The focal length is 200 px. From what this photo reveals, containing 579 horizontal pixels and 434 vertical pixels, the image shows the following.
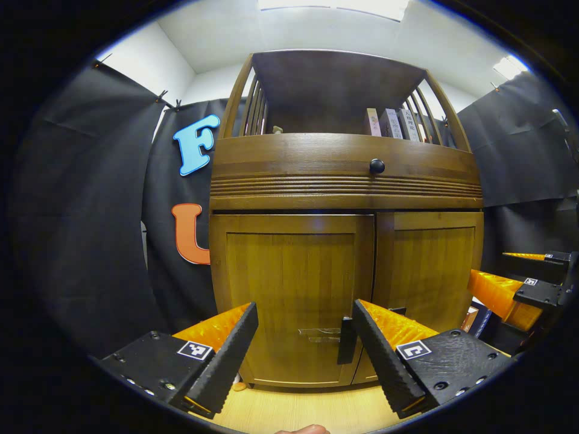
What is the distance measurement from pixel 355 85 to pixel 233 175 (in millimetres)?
587

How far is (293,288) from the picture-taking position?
29.0cm

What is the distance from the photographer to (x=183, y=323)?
2.401ft

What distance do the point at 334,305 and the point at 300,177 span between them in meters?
0.24

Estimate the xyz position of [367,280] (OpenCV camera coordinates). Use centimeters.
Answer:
(12.4, 11.8, 27.8)

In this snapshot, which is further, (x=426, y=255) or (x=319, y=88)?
(x=319, y=88)

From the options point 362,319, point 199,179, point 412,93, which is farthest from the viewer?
point 199,179

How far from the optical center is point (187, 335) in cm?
7.7

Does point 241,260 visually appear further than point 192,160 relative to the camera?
No

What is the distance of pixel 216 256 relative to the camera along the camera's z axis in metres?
0.30

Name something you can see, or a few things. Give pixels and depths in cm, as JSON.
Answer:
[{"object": "shoe cabinet", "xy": [345, 175], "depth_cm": 27.9}, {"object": "round black knob", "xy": [377, 166], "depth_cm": 26.2}]

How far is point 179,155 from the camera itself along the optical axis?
0.77m

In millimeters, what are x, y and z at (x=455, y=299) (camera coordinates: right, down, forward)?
(346, 203, 258)

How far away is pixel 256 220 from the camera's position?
291 millimetres

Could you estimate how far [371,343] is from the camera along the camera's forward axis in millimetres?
85

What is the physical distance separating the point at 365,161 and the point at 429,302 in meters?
0.33

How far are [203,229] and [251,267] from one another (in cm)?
55.3

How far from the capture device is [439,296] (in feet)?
0.88
